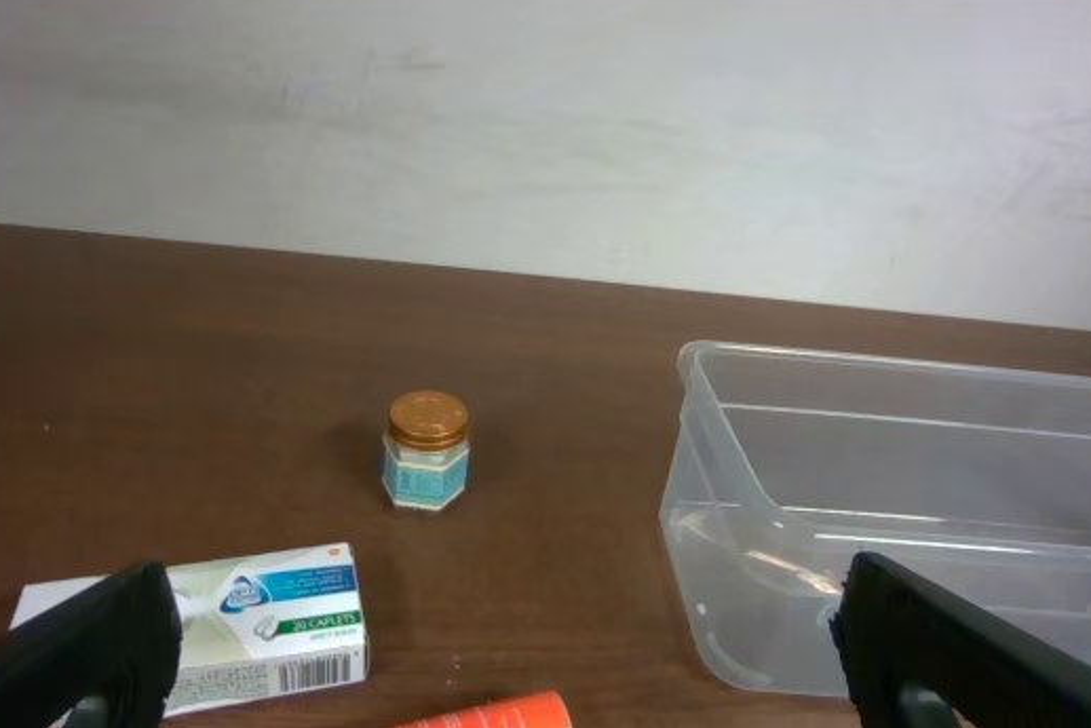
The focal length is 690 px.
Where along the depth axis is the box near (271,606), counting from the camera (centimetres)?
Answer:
26.0 cm.
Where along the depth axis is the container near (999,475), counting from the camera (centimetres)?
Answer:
37.3 cm.
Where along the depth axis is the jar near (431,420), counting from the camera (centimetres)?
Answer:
33.6 cm.
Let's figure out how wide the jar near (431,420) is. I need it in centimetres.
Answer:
4.1 cm.
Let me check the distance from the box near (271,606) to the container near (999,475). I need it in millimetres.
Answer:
377 mm.
